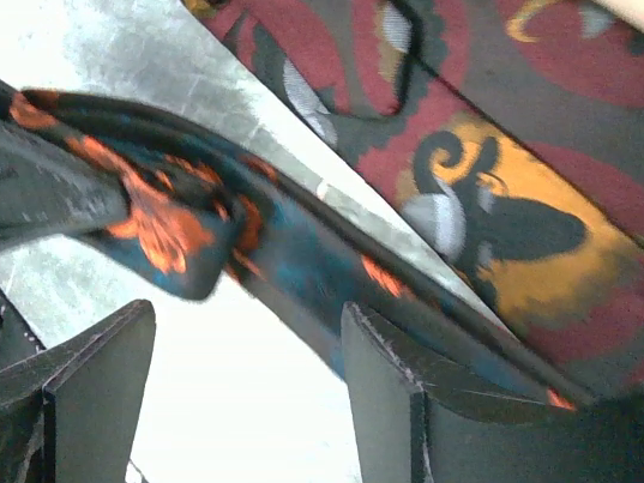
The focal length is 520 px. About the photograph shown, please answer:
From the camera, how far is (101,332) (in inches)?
4.33

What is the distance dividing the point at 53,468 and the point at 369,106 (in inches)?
4.59

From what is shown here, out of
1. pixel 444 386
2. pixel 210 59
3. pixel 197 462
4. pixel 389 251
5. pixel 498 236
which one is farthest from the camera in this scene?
pixel 197 462

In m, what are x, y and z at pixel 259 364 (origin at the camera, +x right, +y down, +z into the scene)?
(-0.025, 0.048, 0.201)

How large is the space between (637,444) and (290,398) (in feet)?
0.548

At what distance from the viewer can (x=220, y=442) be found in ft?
0.725

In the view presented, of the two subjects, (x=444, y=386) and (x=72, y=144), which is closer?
(x=444, y=386)

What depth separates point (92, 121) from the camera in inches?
6.25

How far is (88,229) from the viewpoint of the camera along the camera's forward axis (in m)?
0.161

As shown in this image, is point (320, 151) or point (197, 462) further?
point (197, 462)

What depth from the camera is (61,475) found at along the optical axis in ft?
0.263

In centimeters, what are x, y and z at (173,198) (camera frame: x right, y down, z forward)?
(-4.6, -1.3, 15.5)

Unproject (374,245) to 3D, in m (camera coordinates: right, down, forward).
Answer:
(0.016, 0.001, 0.162)

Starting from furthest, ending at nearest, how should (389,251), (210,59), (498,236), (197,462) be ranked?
(197,462) → (210,59) → (389,251) → (498,236)

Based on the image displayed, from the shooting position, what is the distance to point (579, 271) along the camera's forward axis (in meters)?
0.133

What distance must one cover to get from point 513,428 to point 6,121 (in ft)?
0.507

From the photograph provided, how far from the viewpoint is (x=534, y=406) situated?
0.074m

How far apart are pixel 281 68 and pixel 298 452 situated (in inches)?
5.51

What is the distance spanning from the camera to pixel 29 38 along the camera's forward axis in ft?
0.777

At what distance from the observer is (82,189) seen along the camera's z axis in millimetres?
153

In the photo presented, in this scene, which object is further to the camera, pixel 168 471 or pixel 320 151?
pixel 168 471

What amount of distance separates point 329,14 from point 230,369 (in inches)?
5.40

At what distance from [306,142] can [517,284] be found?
7.7 cm
